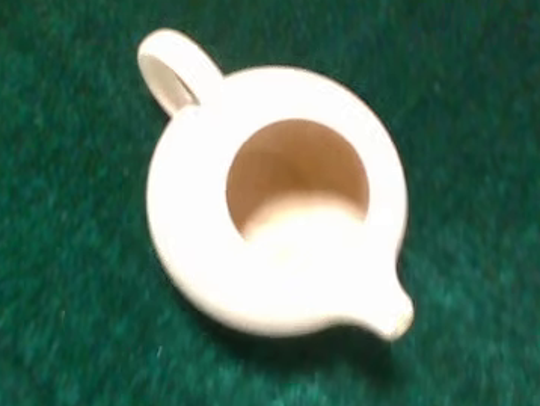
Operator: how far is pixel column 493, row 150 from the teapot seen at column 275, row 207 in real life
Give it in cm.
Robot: 9.9 centimetres
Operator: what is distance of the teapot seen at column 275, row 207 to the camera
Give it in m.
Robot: 0.341 metres
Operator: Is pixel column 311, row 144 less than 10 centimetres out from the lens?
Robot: nope
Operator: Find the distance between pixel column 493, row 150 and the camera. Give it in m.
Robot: 0.379 metres
